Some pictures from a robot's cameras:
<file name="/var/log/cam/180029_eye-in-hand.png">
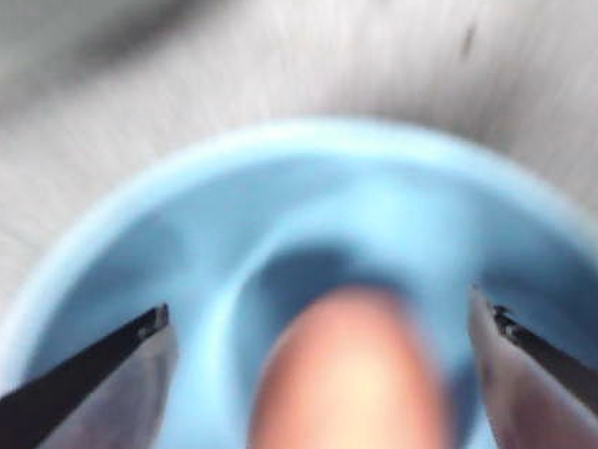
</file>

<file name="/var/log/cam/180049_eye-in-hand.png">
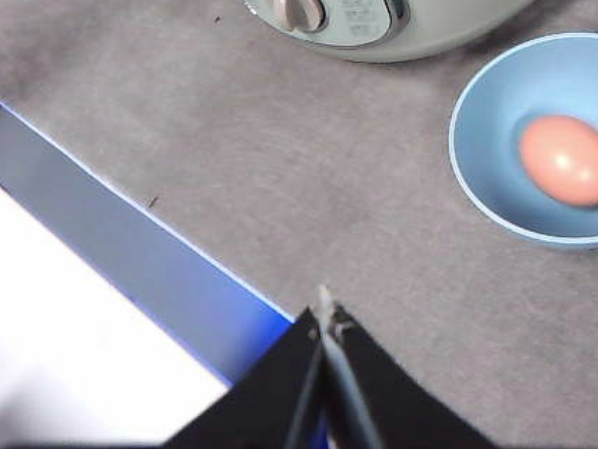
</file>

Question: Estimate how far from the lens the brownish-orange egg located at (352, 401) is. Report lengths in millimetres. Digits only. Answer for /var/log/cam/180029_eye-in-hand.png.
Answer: 126

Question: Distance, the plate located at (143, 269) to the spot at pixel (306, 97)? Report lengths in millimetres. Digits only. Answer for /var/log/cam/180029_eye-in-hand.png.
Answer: 64

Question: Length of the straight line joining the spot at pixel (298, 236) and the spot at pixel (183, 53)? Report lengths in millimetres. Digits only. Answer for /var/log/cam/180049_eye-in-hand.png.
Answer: 189

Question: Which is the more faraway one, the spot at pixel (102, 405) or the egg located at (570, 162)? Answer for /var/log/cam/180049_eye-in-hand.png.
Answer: spot at pixel (102, 405)

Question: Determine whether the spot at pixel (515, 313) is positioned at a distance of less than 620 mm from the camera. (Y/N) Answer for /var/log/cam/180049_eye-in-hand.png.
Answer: Y.

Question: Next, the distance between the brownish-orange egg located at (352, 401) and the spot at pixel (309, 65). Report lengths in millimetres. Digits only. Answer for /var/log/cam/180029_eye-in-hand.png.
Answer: 84

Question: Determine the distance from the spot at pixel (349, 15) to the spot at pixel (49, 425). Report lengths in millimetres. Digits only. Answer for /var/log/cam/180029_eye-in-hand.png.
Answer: 119

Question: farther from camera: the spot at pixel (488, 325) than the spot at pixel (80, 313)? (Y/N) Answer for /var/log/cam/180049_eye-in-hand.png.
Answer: N.

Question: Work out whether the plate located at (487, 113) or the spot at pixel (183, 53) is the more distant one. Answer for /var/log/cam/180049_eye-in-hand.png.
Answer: spot at pixel (183, 53)

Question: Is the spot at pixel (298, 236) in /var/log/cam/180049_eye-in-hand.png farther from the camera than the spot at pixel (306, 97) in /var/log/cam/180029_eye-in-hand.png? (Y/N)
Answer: Y.

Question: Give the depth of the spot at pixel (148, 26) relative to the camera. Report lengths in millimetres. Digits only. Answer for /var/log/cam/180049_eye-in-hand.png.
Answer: 524

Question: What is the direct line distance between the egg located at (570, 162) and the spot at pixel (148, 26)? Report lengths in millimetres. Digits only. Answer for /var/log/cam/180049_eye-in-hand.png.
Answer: 350

